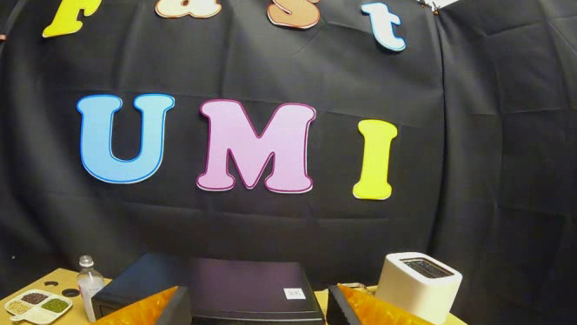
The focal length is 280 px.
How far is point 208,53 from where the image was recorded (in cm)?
83.9

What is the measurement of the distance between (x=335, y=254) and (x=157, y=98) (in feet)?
2.703

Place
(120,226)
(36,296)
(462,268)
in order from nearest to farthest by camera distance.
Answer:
(36,296), (120,226), (462,268)

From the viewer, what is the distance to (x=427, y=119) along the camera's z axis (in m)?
1.052

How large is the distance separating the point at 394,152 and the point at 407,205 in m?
0.234

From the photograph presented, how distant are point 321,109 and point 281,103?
13.8cm

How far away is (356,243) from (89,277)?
2.697ft

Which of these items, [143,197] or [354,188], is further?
[354,188]

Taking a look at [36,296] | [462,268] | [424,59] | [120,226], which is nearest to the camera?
[36,296]

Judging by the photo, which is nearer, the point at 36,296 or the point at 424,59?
the point at 36,296

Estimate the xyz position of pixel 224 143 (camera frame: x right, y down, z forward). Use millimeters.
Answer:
(-192, -66, 847)

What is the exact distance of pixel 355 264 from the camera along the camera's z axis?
938mm

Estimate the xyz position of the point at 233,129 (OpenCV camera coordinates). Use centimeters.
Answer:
(-16.7, -11.6, 85.6)

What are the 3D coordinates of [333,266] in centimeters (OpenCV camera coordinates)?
(16.1, 40.6, 91.4)

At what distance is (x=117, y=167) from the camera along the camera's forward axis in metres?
0.754

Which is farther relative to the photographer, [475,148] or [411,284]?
[475,148]

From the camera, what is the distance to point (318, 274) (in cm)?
89.9

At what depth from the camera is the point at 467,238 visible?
954 millimetres

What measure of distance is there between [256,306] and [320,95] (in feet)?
2.577

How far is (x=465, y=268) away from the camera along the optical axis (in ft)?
3.059

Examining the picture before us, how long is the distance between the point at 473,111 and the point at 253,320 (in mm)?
1170

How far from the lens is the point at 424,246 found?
1.037 meters

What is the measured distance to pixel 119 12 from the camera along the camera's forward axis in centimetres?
73.9
